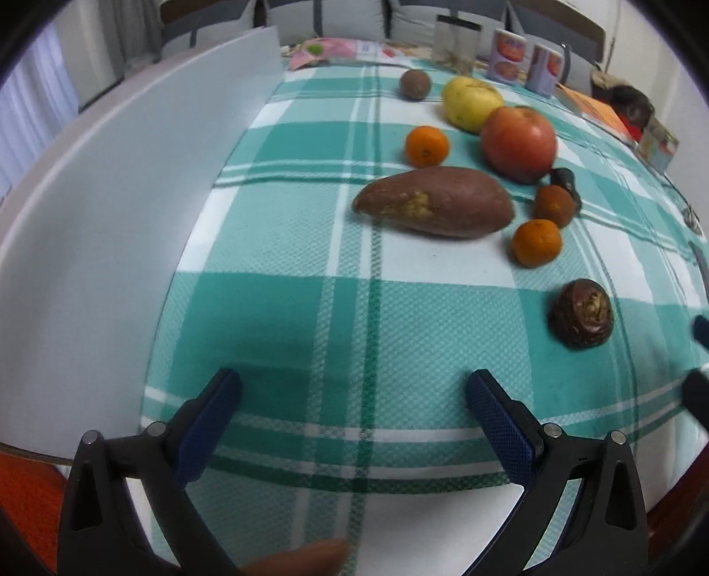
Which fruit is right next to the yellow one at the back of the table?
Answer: A red apple
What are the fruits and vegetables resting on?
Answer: A table with a checked cloth
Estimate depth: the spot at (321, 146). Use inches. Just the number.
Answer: 7.9
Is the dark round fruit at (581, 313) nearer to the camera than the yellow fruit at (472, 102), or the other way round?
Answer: dark round fruit
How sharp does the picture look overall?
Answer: Somewhat soft and smeared
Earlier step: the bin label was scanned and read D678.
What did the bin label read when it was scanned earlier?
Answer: The bin label read D678.
